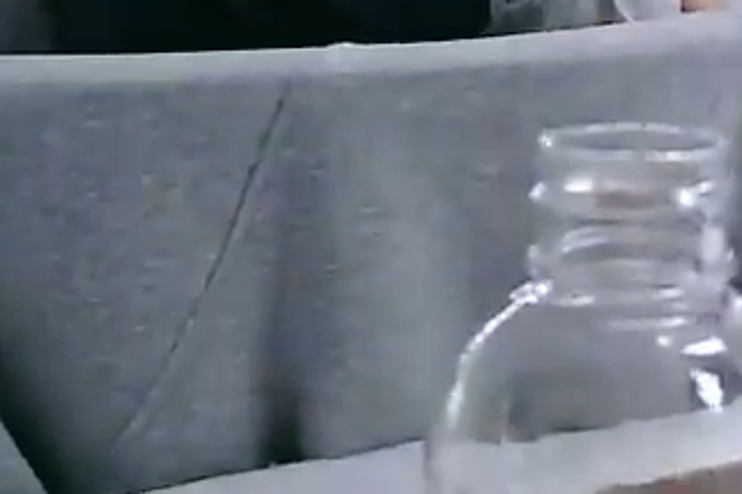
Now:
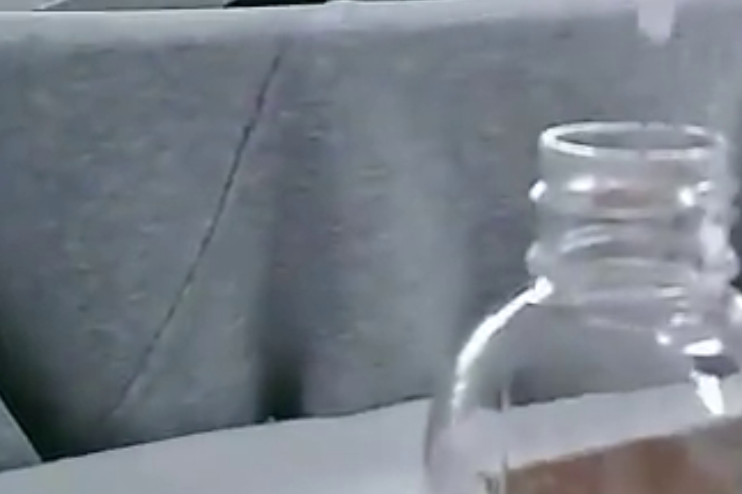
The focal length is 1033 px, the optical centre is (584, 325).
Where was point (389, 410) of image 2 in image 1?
[386, 451]
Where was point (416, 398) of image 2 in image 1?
[412, 440]
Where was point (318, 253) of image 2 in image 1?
[320, 292]
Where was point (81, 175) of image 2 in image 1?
[88, 212]
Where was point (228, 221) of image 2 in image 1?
[232, 259]
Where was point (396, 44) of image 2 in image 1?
[401, 89]
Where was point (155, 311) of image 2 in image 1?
[156, 347]
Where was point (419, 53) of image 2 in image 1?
[424, 98]
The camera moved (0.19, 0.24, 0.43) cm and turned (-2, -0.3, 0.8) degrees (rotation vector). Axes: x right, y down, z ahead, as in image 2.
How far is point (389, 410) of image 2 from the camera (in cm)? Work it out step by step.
Same point in image 1: (386, 451)
Lens distortion: small
With the camera's turn undone = (386, 451) rotated by (2, 0.3, -0.8) degrees = (394, 417)
Parallax in y = 417 - 410 = 7 px, too small to triangulate
Depth by eye ~ 48.2 cm
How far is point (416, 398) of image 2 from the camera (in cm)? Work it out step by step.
Same point in image 1: (412, 440)
Lens distortion: small
With the camera's turn undone = (412, 440) rotated by (2, 0.3, -0.8) degrees = (419, 406)
Parallax in y = 406 - 398 = 8 px, too small to triangulate
Depth by eye ~ 48.7 cm
